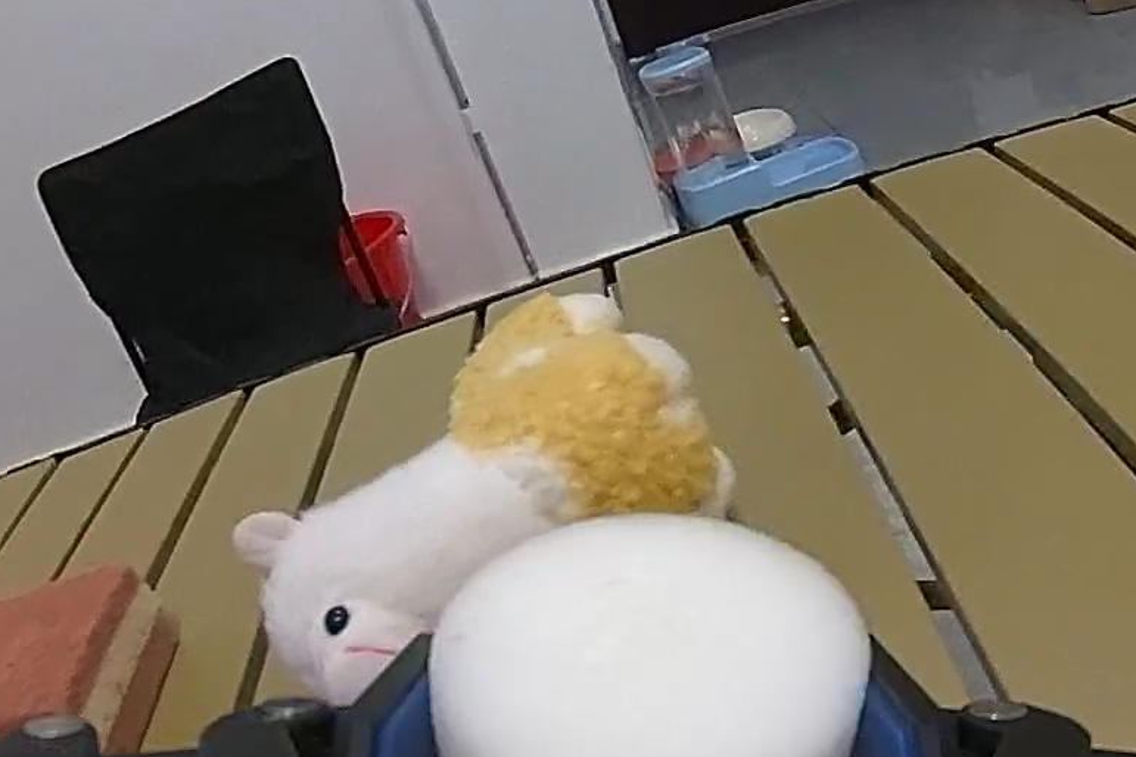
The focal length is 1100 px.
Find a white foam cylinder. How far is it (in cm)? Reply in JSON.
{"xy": [647, 691], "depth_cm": 11.0}
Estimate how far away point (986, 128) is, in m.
2.075
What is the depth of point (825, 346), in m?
0.345
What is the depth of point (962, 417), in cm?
28.6
